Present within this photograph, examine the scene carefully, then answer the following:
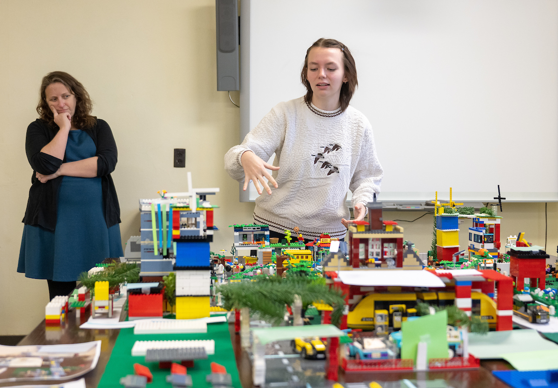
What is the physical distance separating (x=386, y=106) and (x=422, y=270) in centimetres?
206

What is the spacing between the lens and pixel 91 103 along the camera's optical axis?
2369 mm

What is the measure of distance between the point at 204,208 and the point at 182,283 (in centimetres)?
20

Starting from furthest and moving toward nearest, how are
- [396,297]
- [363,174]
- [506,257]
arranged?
1. [363,174]
2. [506,257]
3. [396,297]

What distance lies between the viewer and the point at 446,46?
294 cm

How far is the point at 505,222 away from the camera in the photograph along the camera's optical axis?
124 inches

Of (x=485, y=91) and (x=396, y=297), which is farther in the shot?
(x=485, y=91)

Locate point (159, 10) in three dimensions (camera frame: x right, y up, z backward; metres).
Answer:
(-0.79, 1.22, -2.83)

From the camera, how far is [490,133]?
9.86 ft

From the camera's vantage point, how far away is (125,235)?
2922mm

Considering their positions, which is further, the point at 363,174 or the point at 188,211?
the point at 363,174

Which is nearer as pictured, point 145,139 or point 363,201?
point 363,201

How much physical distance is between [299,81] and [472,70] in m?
1.22

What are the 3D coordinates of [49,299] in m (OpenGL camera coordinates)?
(-1.39, -0.64, -2.59)

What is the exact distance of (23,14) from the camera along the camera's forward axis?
2756 mm

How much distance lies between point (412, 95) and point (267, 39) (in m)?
1.06

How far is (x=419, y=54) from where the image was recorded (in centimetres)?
293

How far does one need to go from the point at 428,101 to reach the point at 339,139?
4.67ft

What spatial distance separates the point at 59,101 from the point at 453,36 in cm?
251

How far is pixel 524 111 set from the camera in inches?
119

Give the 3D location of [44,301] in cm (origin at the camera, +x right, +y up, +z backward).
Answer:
(-159, -73, -290)

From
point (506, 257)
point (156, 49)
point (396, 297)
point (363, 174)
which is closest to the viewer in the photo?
point (396, 297)

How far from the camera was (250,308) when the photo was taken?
2.97ft
